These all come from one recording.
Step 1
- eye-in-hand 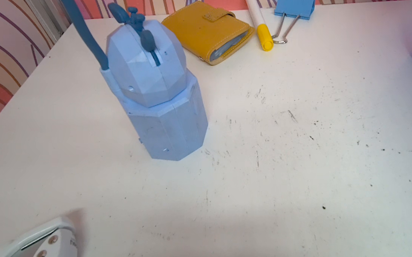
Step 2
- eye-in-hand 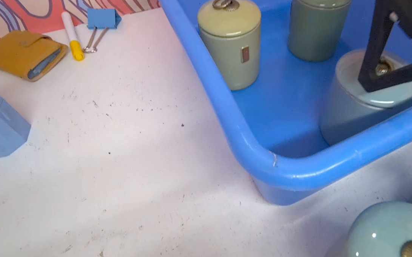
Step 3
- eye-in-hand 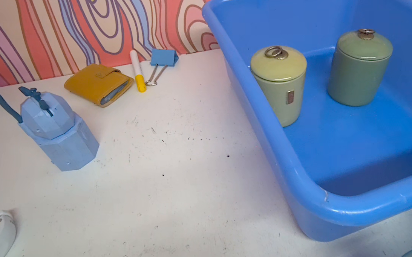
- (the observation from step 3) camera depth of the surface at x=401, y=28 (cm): 35.9
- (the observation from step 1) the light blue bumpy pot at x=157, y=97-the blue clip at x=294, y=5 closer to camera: light blue bumpy pot
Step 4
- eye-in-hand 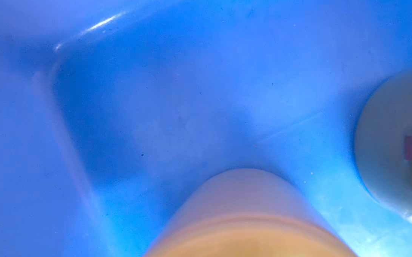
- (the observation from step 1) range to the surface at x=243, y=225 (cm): 17.8
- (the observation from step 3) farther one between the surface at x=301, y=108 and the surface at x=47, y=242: surface at x=301, y=108
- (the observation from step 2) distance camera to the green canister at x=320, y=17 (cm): 32.3
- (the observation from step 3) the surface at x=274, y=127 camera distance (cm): 21.2
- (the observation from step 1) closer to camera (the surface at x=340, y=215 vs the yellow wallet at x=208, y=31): surface at x=340, y=215
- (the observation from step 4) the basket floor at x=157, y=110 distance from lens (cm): 14.8
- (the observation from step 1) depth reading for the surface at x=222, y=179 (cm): 20.5
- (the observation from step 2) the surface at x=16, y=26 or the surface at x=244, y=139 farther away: surface at x=16, y=26
